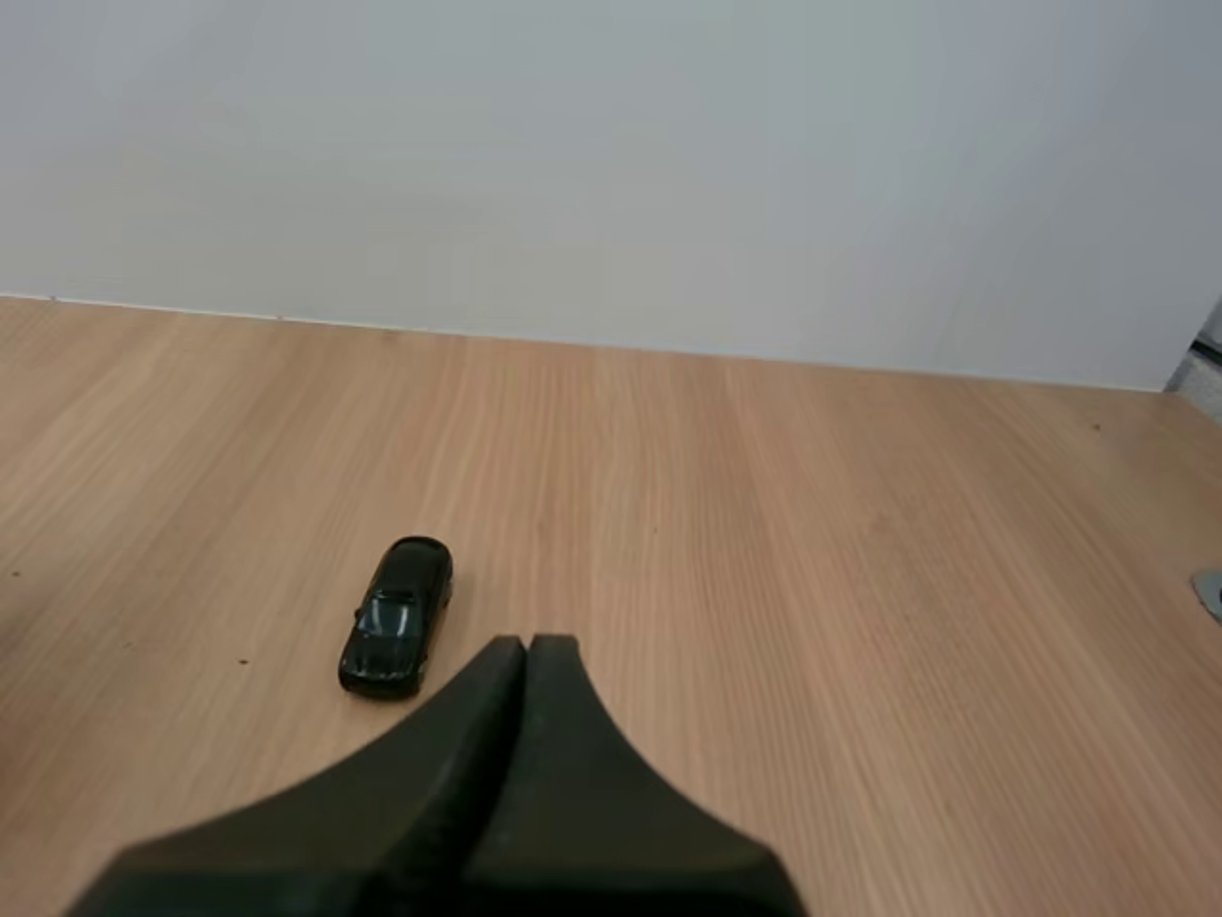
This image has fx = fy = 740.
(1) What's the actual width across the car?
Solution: 27 mm
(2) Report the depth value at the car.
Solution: 260 mm
